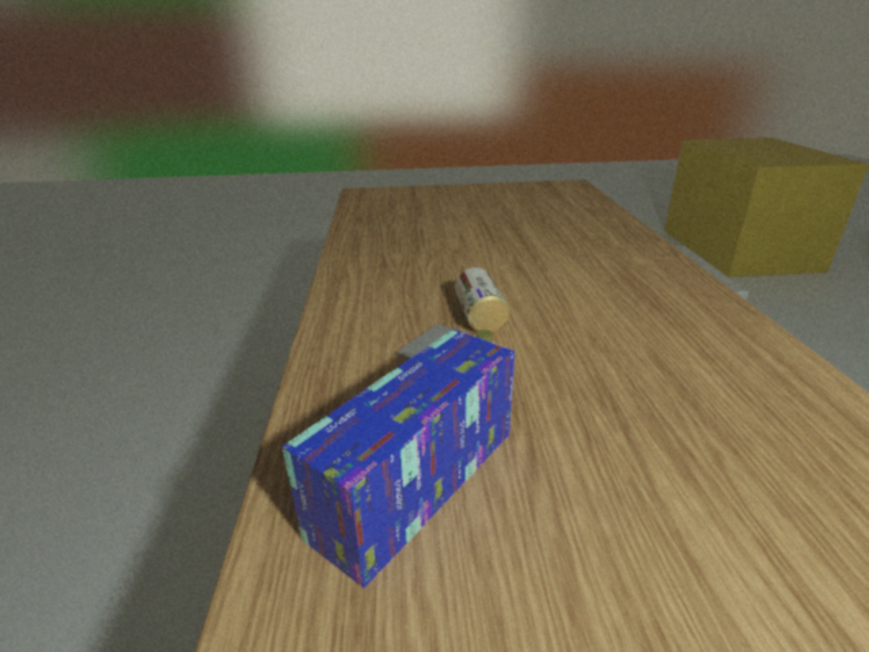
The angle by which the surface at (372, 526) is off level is 90 deg.
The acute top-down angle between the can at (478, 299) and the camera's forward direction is 8 deg.
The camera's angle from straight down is 61 deg.
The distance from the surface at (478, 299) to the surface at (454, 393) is 325 mm.
